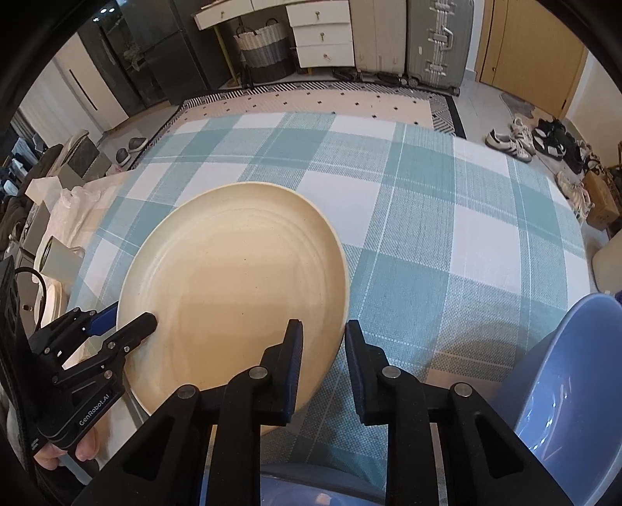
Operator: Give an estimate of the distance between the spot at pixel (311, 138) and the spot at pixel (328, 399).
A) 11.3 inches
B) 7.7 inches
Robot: A) 11.3 inches
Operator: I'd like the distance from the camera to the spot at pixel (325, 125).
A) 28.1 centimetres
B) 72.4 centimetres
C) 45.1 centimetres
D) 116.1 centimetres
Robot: A) 28.1 centimetres
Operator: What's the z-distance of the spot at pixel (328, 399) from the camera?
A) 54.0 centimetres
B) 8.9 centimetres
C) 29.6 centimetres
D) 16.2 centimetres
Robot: D) 16.2 centimetres
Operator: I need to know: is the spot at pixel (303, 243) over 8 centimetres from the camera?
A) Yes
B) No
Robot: A) Yes
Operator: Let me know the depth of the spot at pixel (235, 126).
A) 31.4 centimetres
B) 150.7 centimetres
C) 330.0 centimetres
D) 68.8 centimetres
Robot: A) 31.4 centimetres
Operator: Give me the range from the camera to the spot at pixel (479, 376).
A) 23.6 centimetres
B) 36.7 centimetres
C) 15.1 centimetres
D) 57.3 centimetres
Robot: C) 15.1 centimetres
